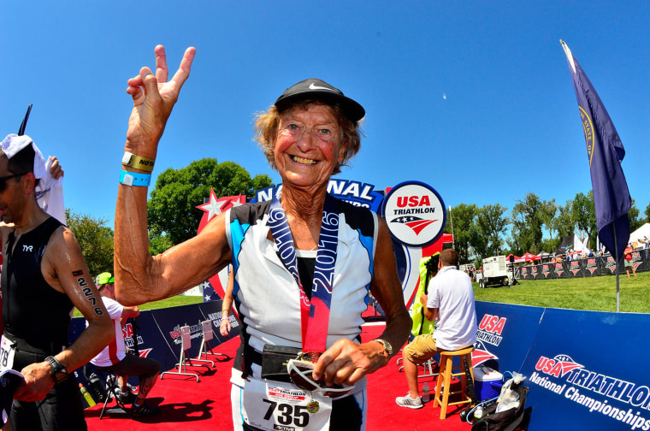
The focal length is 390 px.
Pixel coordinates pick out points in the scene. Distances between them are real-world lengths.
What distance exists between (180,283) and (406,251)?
10.1 m

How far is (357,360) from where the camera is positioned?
4.82 feet

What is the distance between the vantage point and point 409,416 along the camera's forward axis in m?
6.10

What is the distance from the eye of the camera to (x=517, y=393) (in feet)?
15.4

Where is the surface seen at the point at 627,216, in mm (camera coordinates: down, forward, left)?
(20, 6172, -4777)

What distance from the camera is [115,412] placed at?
20.6 ft

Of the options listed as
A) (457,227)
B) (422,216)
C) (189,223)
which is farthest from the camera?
(457,227)

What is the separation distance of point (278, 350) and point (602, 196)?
617cm

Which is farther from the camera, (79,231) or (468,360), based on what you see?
(79,231)

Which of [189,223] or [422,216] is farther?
[189,223]

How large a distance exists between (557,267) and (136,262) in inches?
1520

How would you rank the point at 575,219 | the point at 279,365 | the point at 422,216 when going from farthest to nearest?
1. the point at 575,219
2. the point at 422,216
3. the point at 279,365

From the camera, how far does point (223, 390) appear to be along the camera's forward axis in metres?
7.73

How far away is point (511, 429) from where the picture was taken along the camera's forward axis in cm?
452

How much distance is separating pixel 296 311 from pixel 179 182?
139ft

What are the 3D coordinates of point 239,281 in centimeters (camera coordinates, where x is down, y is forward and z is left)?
(29, 169, 37)

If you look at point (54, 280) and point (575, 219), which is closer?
point (54, 280)

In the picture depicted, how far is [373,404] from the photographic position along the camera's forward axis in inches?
265

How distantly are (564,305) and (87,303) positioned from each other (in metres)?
18.4

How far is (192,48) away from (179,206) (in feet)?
134

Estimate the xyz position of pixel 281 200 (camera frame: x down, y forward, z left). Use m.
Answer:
(-0.08, 2.01, 0.22)

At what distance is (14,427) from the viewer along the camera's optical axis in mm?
2529

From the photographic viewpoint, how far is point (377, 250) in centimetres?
203
